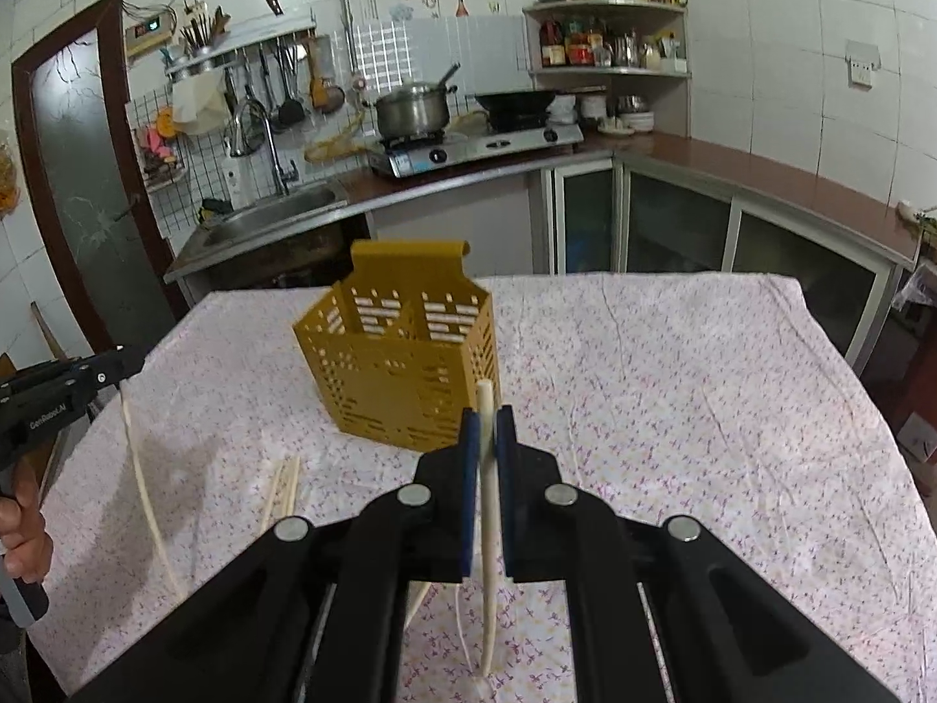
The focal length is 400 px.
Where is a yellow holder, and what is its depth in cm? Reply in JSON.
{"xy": [406, 355], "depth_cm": 27.8}
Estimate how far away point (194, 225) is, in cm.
127.2
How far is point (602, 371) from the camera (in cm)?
40.5
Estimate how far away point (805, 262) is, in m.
0.827
